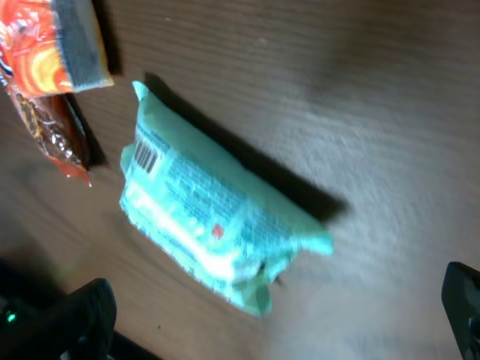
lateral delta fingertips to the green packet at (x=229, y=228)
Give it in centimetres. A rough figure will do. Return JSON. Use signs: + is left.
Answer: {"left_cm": 2}
